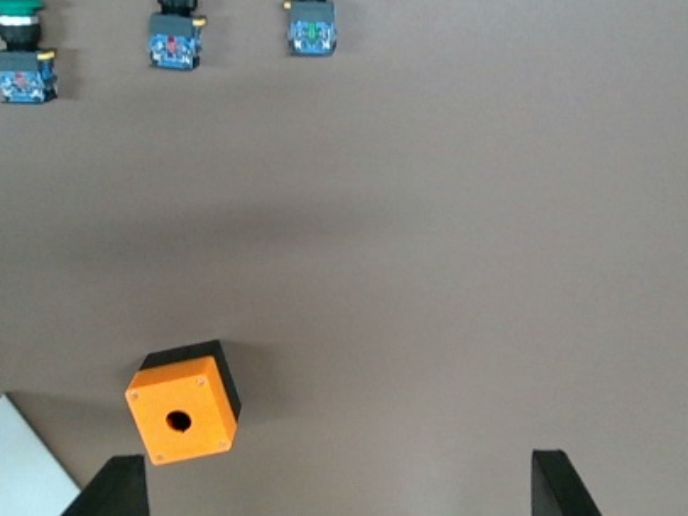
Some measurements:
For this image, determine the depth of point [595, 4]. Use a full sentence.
The camera sees point [595, 4] at a depth of 50.7 centimetres.
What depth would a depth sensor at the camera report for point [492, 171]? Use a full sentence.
In this image, the depth of point [492, 171] is roughly 55.8 centimetres.
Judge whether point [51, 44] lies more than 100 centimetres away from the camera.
no
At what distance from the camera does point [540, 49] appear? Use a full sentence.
The distance from the camera to point [540, 49] is 52.1 centimetres.
